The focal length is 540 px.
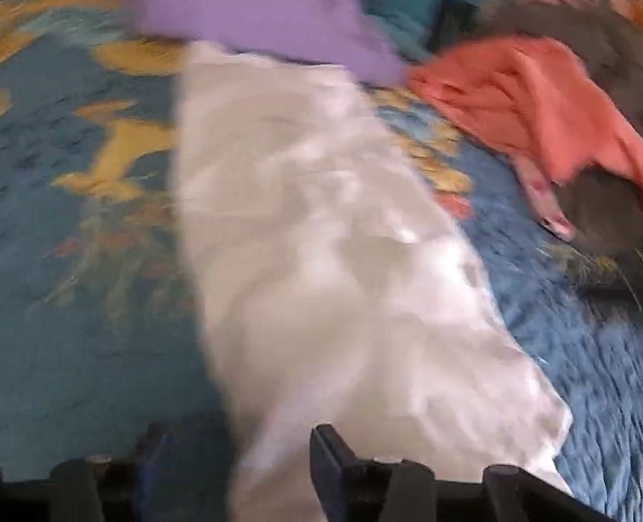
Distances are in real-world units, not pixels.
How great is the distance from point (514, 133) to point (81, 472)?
0.543 metres

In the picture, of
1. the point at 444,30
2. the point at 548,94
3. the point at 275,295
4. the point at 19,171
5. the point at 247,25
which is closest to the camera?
the point at 275,295

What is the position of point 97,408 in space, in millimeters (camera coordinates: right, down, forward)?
(-99, 66, 219)

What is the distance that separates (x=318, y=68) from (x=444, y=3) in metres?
0.262

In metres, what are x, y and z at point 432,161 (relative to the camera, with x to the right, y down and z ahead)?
(0.099, -0.089, 0.464)

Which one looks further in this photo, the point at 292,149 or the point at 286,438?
the point at 292,149

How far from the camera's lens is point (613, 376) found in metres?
0.394

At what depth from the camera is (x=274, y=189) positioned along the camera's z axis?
30.2 cm

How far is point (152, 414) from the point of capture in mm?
227

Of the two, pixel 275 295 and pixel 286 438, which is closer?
pixel 286 438

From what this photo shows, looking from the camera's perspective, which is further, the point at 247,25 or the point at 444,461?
the point at 247,25

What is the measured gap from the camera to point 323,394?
227mm

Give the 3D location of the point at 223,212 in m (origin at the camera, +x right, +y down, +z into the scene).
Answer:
(-0.054, -0.027, 0.294)

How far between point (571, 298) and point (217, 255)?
31.4 cm

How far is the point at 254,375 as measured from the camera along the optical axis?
23.0 centimetres

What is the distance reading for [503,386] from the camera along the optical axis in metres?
0.280

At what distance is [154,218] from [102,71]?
0.163 metres

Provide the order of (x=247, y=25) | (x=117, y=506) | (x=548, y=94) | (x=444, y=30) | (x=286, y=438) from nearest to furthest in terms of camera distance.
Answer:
(x=117, y=506)
(x=286, y=438)
(x=247, y=25)
(x=548, y=94)
(x=444, y=30)

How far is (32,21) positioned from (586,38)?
2.007 feet

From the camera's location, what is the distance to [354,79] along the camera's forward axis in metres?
0.495

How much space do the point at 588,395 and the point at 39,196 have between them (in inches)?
15.82

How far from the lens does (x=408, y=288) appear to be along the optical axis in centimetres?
28.2

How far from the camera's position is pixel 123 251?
0.903 feet
